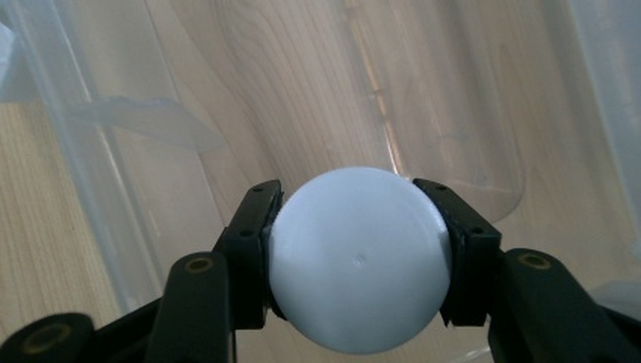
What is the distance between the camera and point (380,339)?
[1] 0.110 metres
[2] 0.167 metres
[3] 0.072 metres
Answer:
3
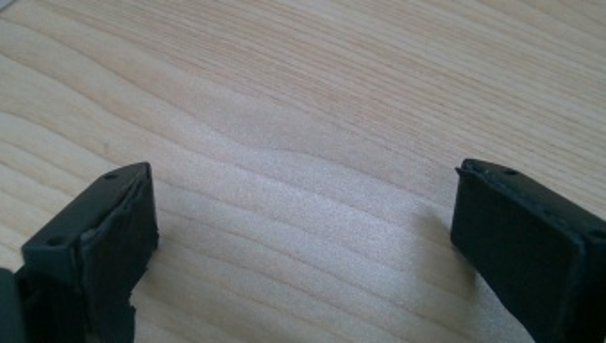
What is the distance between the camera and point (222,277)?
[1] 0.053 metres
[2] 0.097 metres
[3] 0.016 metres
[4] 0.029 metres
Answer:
2
